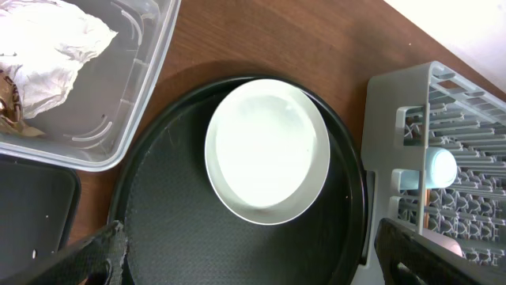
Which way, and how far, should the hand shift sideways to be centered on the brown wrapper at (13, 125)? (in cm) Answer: Around 19.0 cm left.
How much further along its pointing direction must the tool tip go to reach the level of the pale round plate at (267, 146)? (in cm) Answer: Looks like 24.3 cm.
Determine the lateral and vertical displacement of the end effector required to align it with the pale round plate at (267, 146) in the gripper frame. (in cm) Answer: In gripper coordinates, pointing the fingers straight at the pale round plate at (267, 146) calls for a shift of 1.9 cm right and 8.7 cm down.
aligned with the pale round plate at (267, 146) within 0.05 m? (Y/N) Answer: N.
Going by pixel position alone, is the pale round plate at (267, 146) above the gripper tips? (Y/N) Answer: Y.
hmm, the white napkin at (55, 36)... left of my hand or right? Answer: Easy: left.
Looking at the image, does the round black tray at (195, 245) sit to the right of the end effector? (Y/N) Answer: N.
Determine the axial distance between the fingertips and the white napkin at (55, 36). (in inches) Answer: 6.7 in in the pointing direction.
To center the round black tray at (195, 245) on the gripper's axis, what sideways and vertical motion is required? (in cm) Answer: It's 6.8 cm left and 16.8 cm down in the gripper's frame.
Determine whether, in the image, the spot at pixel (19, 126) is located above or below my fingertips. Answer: In the image, the spot at pixel (19, 126) is above the fingertips.
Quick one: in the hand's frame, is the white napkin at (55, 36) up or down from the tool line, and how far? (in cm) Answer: The up/down offset of the white napkin at (55, 36) from the tool axis, in the gripper frame, is 5.8 cm up.
